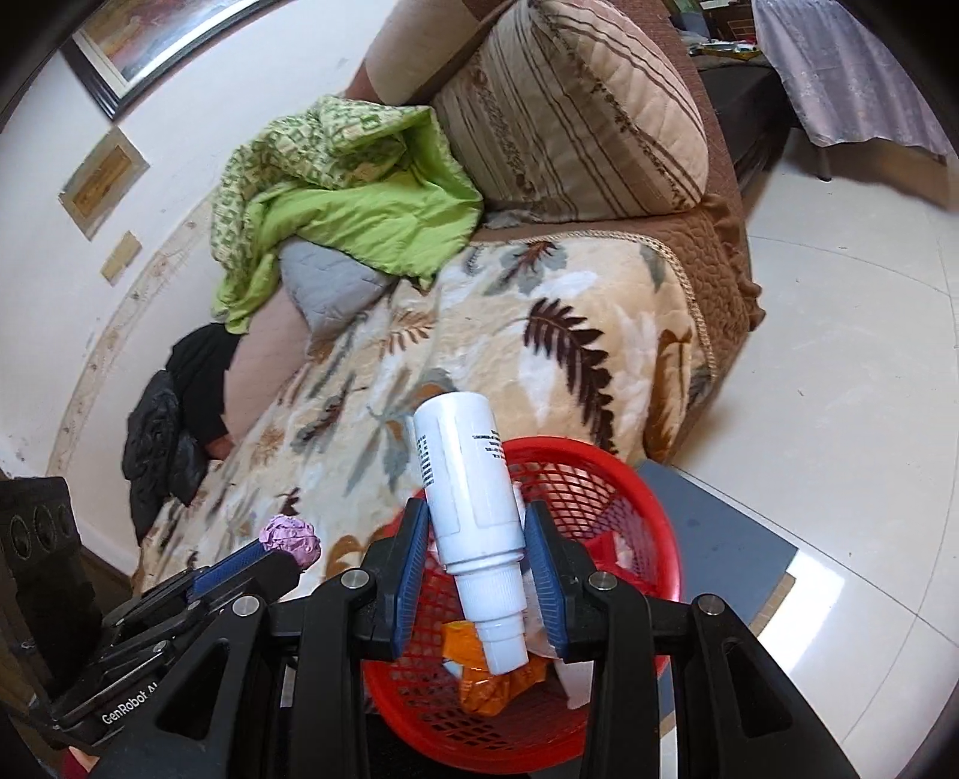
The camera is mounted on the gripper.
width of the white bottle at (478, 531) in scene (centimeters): 2.7
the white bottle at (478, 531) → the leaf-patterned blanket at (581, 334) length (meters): 0.244
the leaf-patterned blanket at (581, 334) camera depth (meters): 0.309
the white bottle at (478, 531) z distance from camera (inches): 4.3
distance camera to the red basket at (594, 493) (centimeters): 21.7
